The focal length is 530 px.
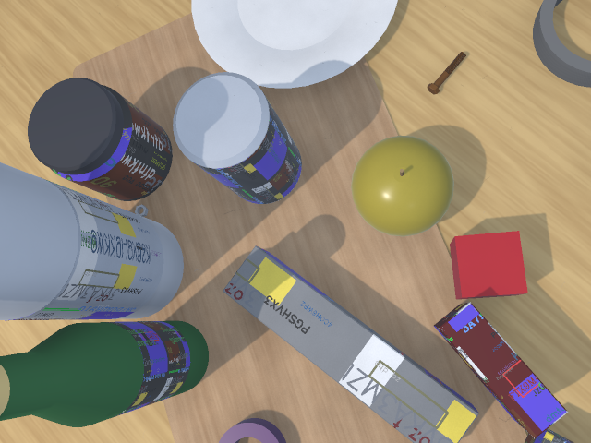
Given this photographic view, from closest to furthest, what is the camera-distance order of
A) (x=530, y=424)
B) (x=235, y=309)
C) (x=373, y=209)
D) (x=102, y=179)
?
(x=530, y=424)
(x=373, y=209)
(x=102, y=179)
(x=235, y=309)

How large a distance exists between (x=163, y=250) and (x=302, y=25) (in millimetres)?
232

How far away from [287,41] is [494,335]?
0.987 ft

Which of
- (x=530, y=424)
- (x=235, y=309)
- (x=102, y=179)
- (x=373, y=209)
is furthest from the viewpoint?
(x=235, y=309)

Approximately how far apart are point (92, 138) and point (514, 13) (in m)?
0.354

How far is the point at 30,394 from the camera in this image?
0.253 meters

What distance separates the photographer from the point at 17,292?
277 mm

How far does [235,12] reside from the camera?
489 millimetres

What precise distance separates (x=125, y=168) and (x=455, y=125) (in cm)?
26.8

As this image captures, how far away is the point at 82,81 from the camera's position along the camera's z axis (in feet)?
1.302

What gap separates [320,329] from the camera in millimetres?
390

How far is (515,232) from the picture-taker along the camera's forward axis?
372 millimetres

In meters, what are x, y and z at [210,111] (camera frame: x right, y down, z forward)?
(-0.055, -0.072, 0.347)

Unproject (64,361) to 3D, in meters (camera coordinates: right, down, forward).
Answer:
(-0.122, 0.074, 0.281)

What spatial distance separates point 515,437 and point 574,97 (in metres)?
0.265

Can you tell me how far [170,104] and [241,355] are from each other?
23.5cm

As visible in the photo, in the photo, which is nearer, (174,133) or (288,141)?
(174,133)

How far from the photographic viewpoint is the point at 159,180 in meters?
0.466

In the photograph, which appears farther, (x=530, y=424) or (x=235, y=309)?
(x=235, y=309)

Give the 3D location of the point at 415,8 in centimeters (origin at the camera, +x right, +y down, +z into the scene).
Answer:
(10.4, -18.5, 46.3)

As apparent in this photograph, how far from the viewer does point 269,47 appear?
477mm

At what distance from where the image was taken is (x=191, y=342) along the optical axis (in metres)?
0.417
